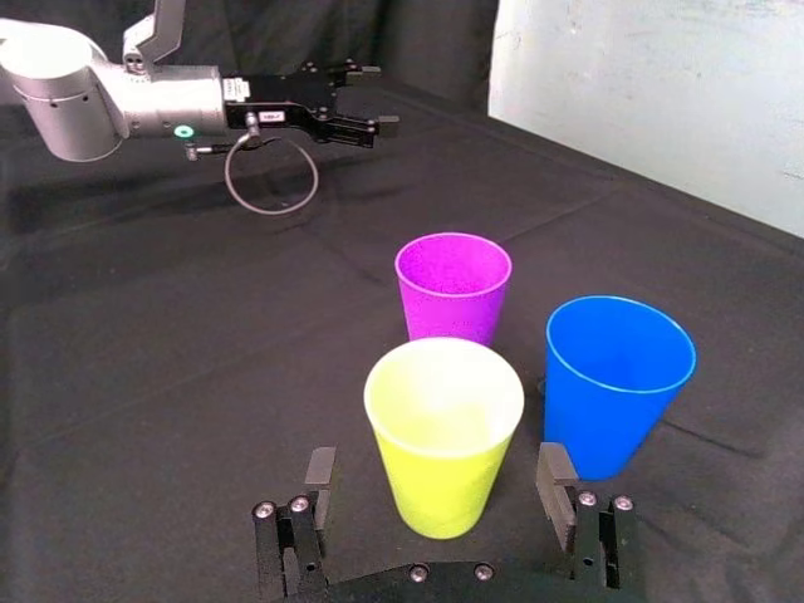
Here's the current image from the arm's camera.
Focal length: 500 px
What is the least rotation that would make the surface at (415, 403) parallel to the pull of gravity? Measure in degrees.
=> 14
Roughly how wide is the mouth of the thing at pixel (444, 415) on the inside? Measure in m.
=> 0.057
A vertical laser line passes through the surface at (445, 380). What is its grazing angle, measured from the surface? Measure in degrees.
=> 10
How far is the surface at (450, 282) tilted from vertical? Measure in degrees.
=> 6
